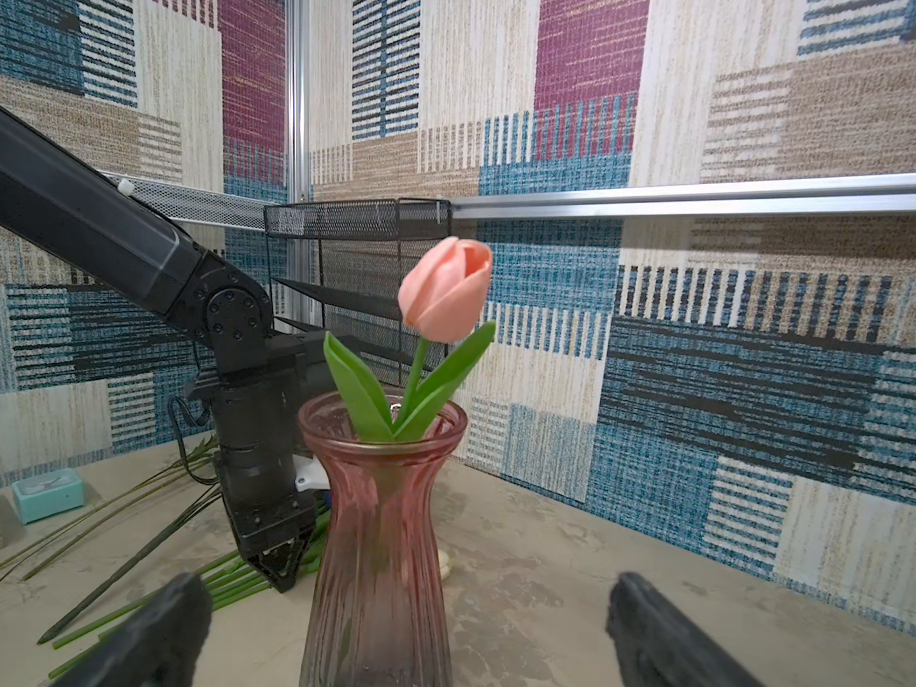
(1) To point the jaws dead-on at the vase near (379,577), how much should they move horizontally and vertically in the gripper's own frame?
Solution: left by 1.4 centimeters; down by 12.4 centimeters
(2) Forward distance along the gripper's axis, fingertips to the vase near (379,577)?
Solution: 10.2 centimeters
